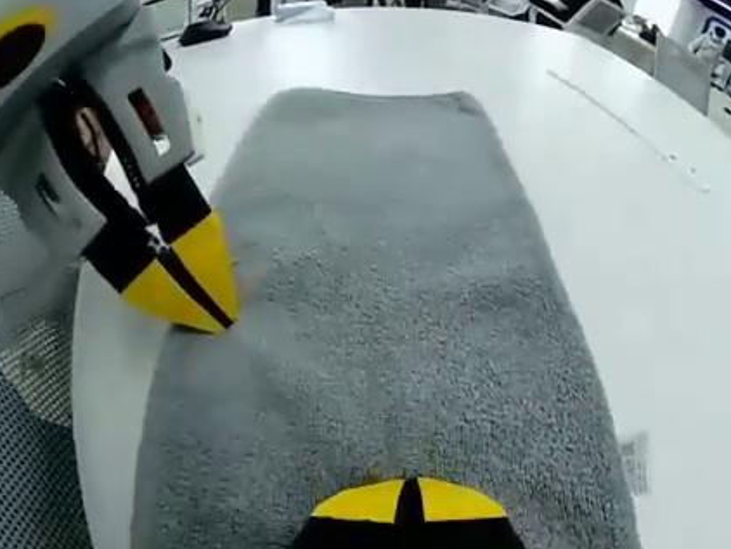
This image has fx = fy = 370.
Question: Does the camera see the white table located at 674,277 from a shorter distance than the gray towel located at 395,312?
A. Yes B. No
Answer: B

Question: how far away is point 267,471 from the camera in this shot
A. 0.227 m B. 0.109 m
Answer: B

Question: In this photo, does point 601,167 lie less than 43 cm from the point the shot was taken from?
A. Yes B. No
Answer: A

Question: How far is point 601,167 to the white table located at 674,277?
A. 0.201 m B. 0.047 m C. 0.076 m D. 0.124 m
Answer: D

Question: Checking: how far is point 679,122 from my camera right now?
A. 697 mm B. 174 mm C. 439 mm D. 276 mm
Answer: C

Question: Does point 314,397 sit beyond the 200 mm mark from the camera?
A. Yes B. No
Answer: B

